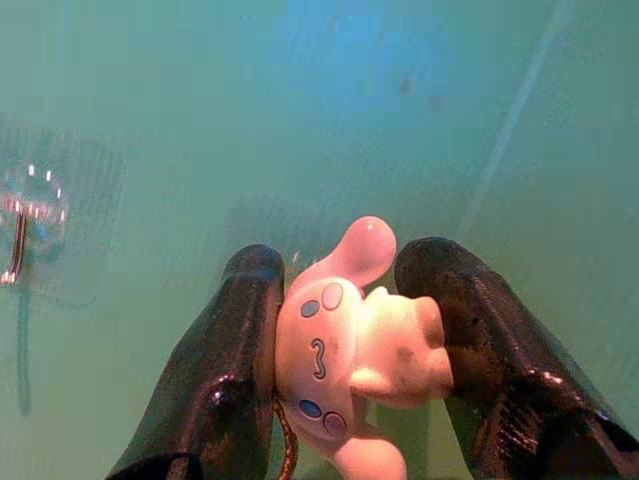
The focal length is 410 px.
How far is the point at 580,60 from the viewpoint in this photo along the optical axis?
3.97 inches

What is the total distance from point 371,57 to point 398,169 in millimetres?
31

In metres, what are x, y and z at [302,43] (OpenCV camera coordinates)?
(-0.005, -0.053, 0.112)

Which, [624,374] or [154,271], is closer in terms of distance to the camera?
[624,374]

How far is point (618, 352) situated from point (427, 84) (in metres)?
0.084

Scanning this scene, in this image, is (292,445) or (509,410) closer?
(509,410)

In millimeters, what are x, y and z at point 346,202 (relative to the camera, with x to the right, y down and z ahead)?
(8, -9, 114)

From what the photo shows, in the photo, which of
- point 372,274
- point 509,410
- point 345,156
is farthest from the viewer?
point 345,156

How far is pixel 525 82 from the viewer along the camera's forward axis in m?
0.103

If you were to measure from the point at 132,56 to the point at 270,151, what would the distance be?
0.165 ft

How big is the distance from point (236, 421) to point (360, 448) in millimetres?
31

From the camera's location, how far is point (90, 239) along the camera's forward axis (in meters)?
0.127

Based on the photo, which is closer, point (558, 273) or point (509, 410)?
point (509, 410)

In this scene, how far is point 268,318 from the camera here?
0.075 meters

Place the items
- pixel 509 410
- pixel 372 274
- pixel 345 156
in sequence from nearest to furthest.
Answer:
pixel 509 410 → pixel 372 274 → pixel 345 156

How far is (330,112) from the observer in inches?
4.42

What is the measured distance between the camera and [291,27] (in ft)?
0.366

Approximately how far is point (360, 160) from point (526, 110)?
4.4 centimetres

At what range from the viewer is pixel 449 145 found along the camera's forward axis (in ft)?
0.354

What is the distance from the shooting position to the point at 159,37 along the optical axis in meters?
0.117

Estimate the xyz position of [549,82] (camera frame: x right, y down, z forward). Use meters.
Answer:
(0.058, -0.039, 0.102)

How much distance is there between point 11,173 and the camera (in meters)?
0.126

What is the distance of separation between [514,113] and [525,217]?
0.027m
